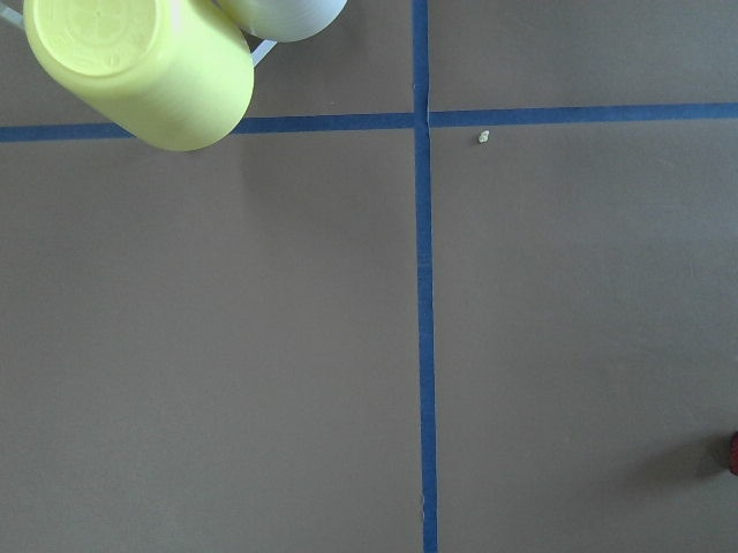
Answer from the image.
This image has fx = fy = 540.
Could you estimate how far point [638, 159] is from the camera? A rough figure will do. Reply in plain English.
Point [638, 159] sits 34cm from the camera.
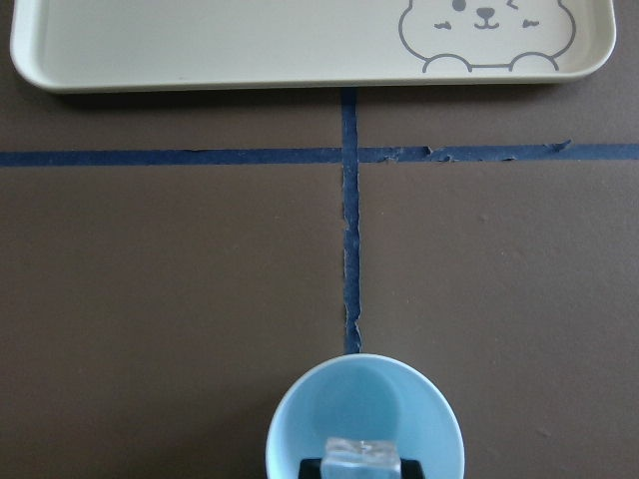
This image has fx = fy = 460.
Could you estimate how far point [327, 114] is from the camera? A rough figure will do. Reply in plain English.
Point [327, 114] sits 29cm from the camera.
